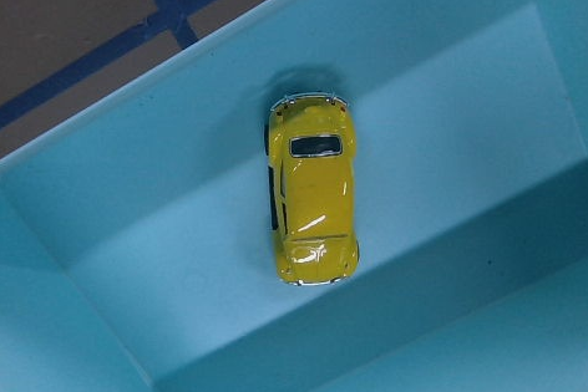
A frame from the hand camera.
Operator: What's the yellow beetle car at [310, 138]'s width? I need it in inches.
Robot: 1.7 inches
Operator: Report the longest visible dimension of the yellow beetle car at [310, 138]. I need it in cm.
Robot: 10.3 centimeters
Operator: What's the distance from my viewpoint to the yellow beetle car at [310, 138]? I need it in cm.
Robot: 28.8 centimeters
